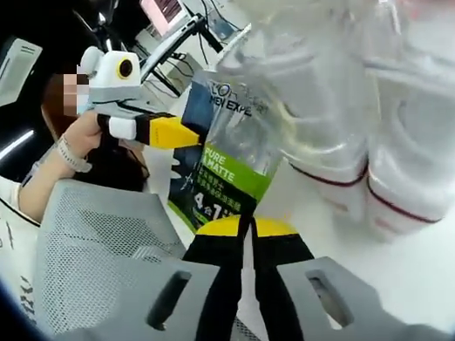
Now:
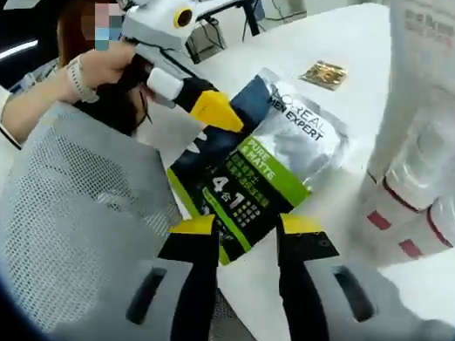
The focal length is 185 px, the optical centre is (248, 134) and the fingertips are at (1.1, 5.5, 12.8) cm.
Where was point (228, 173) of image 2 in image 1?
[201, 187]
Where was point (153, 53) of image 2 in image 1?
[110, 107]
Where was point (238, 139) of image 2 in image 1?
[200, 152]
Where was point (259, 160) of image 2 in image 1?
[217, 166]
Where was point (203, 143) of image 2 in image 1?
[179, 167]
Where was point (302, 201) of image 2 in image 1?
[265, 192]
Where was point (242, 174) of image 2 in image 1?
[210, 185]
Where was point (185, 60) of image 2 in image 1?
[146, 103]
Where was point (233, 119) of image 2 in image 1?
[186, 133]
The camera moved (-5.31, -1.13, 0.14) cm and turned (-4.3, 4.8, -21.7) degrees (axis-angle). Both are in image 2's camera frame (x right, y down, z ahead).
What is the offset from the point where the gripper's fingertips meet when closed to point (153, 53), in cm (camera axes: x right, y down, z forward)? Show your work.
Same point in image 1: (110, 107)
Lens distortion: too large to triangulate
Depth ≈ 15.1 cm
Right of the camera ≈ -9.2 cm
Down from the camera ≈ -7.9 cm
Offset = (right, down, depth) − fingertips = (-9.2, -7.9, 15.1) − (1.1, 5.5, 12.8) = (-10.3, -13.4, 2.3) cm
Is that point where the fingertips would close? no
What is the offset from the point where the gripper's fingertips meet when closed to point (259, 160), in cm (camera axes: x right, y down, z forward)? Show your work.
Same point in image 1: (217, 166)
Lens distortion: small
Corrected for the turn = (217, 166) rotated by (4.3, -4.8, 21.7) degrees = (194, 136)
Disparity in x = 194 − 259 = -65 px
Pixels from centre = 194 − 248 = -54 px
Depth = (focal length × move right − pixels from centre × move ahead) / disparity = (185 × (-5.31) − (-54) × 0.14) / (-65) = (-982.35 − (-7.56)) / (-65) = -974.79 / (-65) = 15.0 cm
Right of the camera = (x − centre x) × depth / focal length = (259 − 248) × 15.0 / 185 = 0.9 cm
Down from the camera = (y − centre y) × depth / focal length = (160 − 134) × 15.0 / 185 = 2.1 cm
Offset = (right, down, depth) − fingertips = (0.9, 2.1, 15.0) − (1.1, 5.5, 12.8) = (-0.2, -3.4, 2.2) cm
Is that point where the fingertips would close? no
